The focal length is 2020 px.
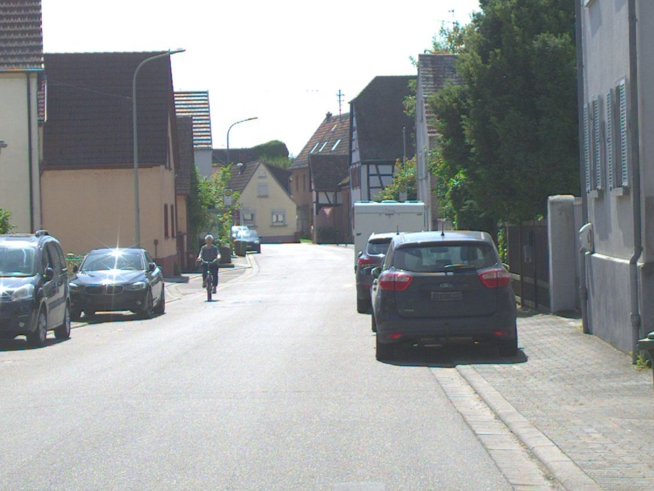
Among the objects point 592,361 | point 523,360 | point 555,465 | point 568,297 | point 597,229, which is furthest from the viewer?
point 568,297

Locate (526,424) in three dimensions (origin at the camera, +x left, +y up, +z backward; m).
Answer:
(-1.62, -1.44, -16.41)

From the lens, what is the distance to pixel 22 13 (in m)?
60.5

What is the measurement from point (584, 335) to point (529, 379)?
23.7 feet

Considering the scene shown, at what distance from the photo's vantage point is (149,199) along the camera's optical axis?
3098 inches

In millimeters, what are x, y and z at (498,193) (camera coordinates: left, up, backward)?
(-3344, 993, -39409)

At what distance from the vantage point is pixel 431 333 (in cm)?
2494

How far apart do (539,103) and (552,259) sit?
3005 mm

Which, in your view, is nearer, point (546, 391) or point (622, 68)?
point (546, 391)

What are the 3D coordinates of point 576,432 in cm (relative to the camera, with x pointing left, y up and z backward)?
(-194, -144, -1580)

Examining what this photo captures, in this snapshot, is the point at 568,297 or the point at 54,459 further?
the point at 568,297

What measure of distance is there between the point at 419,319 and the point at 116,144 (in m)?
55.1

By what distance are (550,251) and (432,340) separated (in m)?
13.0

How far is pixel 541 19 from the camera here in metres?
38.4

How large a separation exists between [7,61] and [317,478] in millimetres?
47327

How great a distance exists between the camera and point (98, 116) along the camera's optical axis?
7971cm

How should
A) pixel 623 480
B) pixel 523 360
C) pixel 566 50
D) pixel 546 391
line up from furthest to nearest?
pixel 566 50 > pixel 523 360 > pixel 546 391 > pixel 623 480

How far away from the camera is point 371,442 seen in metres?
15.4

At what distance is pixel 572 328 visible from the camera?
31.0 metres

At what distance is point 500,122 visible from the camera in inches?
1531

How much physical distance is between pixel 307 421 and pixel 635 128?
336 inches

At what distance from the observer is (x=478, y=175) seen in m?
47.9

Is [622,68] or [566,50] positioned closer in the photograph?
[622,68]
